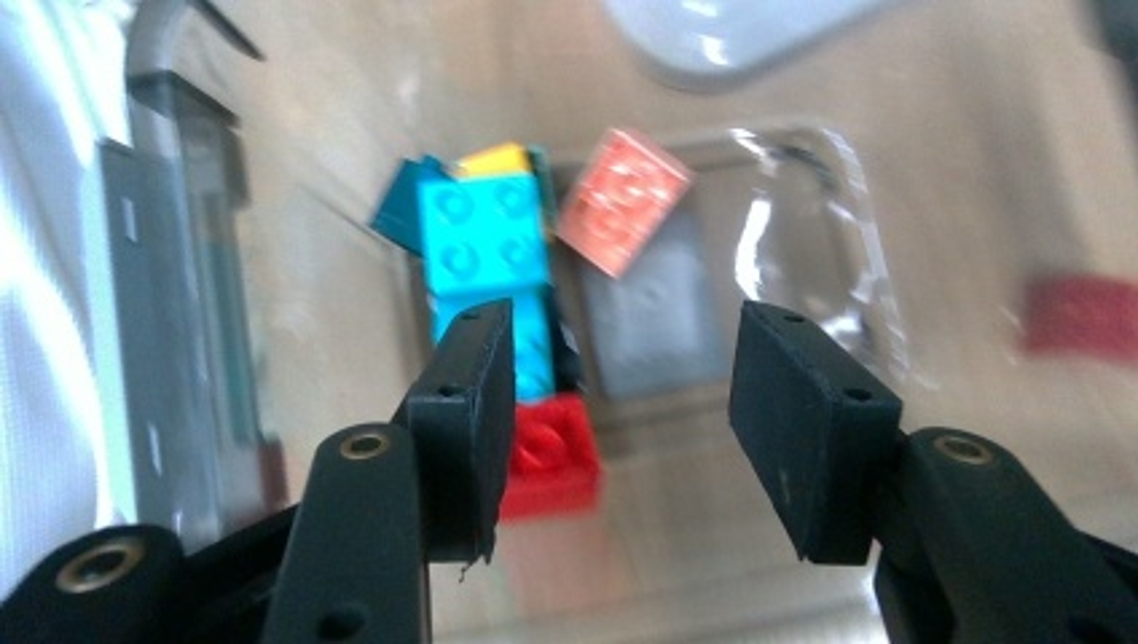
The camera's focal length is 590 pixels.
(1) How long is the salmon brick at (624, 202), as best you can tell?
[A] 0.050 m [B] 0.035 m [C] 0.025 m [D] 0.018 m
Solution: [A]
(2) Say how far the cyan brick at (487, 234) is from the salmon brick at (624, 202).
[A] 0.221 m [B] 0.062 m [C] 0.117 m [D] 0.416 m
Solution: [B]
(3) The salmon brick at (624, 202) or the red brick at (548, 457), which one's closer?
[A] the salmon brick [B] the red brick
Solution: [B]
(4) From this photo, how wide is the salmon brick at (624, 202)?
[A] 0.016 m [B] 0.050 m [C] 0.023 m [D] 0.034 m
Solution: [D]
